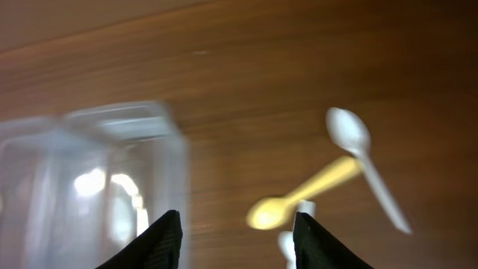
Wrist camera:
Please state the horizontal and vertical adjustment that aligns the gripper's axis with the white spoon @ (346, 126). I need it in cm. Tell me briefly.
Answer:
You'd move 14.4 cm to the right and 5.3 cm down.
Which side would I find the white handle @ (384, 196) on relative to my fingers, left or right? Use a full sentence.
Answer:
The side of the gripper that the white handle @ (384, 196) is on is the right.
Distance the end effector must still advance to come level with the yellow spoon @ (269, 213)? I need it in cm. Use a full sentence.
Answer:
Along the tool axis, the yellow spoon @ (269, 213) sits beyond the tool tip by 16.7 cm.
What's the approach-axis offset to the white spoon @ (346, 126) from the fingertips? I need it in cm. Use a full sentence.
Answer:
In the gripper's forward direction, the gap from the tips to the white spoon @ (346, 126) measures 22.5 cm.
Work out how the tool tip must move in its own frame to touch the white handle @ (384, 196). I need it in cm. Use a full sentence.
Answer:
Move the gripper 18.3 cm to the right, 12.5 cm down and 17.0 cm forward.
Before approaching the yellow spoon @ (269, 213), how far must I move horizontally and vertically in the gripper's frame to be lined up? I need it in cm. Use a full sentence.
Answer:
The gripper should go 4.1 cm to the right and 14.9 cm down.
